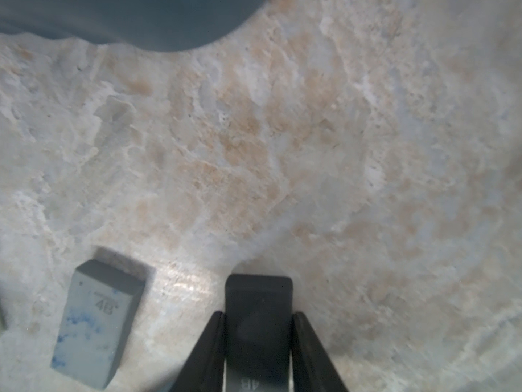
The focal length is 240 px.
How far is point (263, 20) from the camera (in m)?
0.083
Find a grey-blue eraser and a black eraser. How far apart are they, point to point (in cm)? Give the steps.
Grey-blue eraser: pixel (99, 319), depth ~ 9.4 cm
Black eraser: pixel (258, 294), depth ~ 8.8 cm
Difference across the image ~ 6.2 cm
Depth difference = 9.4 - 8.8 = 0.6 cm
Total distance = sqrt(difference across the image**2 + depth difference**2) = sqrt(6.2**2 + 0.6**2) = 6.2 cm
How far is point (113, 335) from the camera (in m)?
0.095
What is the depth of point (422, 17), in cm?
7.9
